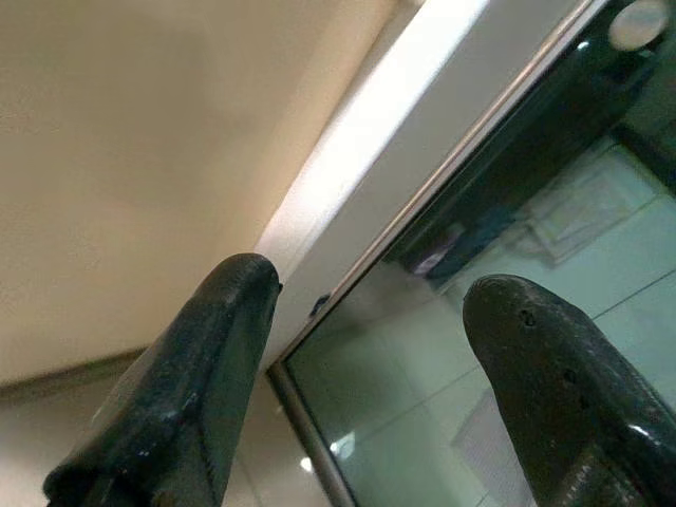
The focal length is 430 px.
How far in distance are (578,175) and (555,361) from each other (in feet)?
3.292

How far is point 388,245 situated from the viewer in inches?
26.61

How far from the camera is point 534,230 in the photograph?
0.995 m

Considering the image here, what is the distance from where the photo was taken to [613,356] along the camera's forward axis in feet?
0.212

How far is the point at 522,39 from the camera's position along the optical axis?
40.9 centimetres

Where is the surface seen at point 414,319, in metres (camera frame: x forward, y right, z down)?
(0.939, 0.170, 0.156)

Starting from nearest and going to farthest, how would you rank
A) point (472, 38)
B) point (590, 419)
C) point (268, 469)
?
point (590, 419) → point (472, 38) → point (268, 469)

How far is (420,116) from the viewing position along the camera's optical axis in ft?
1.390

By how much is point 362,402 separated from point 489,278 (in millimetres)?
881

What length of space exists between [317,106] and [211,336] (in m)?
0.409

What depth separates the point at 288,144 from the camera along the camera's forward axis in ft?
1.545

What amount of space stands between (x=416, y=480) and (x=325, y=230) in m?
0.629

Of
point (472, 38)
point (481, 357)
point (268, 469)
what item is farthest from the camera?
point (268, 469)

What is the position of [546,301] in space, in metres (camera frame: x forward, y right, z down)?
(0.077, 0.038, 0.010)

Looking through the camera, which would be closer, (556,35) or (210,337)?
(210,337)

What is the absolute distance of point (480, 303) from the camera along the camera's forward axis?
0.093m

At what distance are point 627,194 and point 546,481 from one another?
989 mm

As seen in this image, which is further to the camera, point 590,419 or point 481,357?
point 481,357

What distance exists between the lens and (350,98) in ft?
1.430

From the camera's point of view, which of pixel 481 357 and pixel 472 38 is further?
pixel 472 38

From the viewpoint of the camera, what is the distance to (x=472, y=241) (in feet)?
3.245

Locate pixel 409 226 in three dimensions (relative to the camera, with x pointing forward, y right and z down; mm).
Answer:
(662, 112, -34)

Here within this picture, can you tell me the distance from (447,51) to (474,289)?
1.076ft
